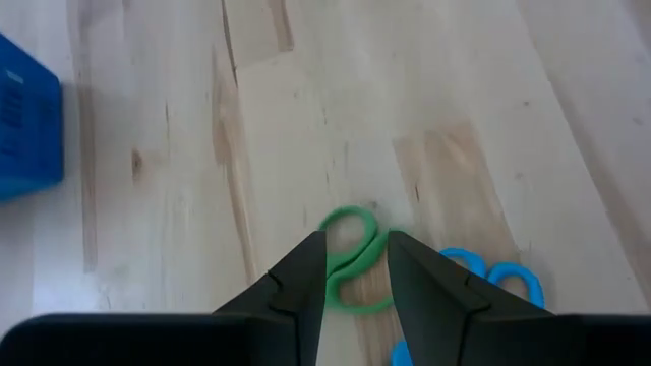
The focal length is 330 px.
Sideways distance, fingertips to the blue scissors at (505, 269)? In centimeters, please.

right: 7.4 cm

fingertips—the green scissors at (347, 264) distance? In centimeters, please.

7.0 cm

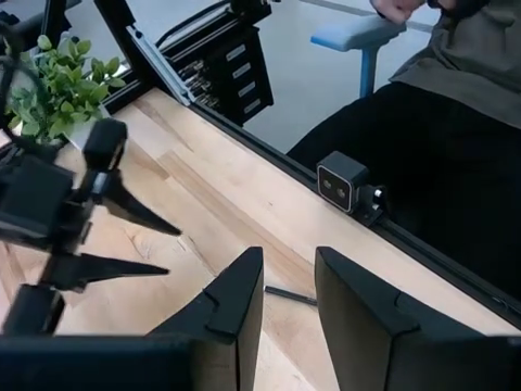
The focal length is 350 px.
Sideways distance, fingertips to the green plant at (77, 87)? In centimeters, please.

left: 23.7 cm

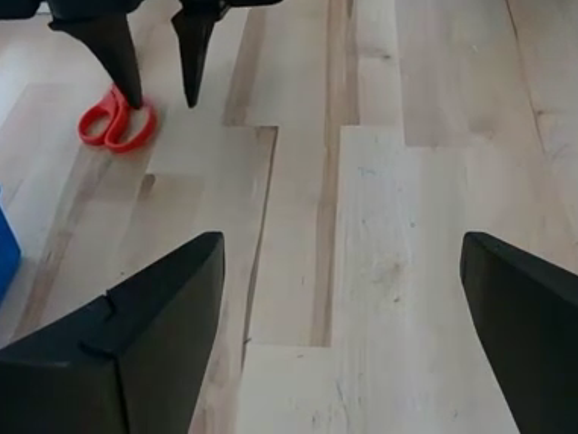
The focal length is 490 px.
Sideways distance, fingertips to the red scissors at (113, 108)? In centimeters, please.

left: 15.4 cm

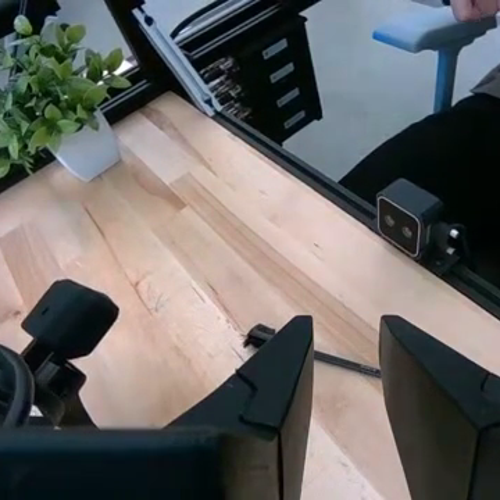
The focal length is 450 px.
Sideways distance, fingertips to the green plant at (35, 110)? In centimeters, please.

left: 27.1 cm

